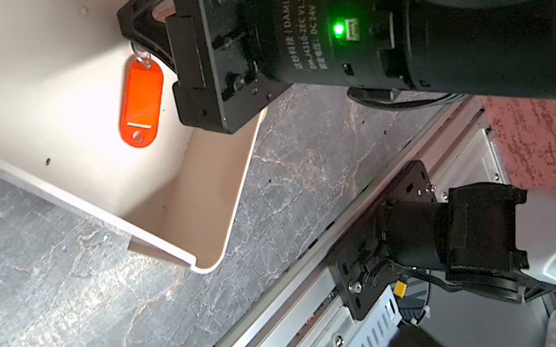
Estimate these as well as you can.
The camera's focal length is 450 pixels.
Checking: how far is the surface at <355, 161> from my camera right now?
Around 0.534 m.
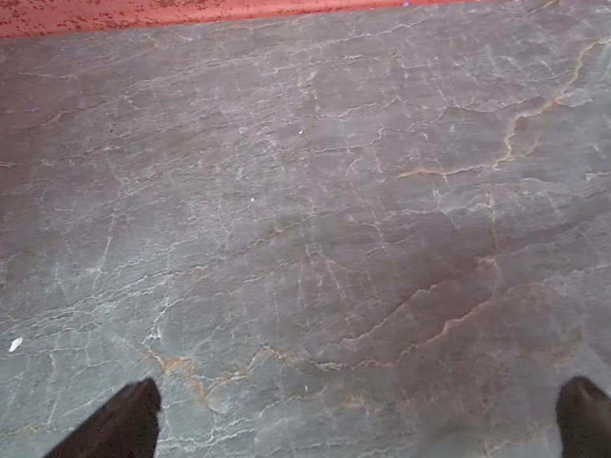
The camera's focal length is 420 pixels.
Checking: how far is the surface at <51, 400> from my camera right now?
Around 0.248 m.
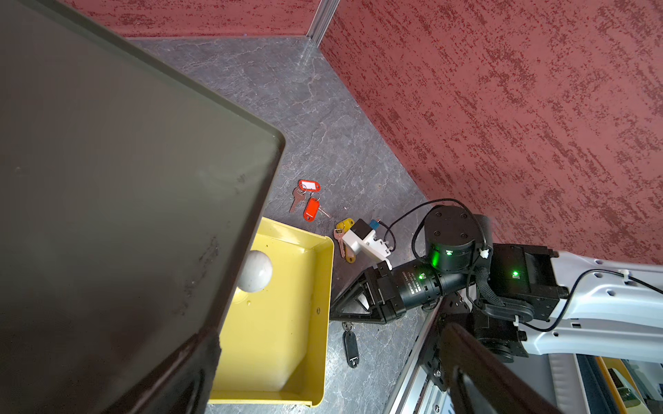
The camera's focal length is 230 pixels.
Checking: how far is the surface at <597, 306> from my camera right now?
Around 0.244 m.
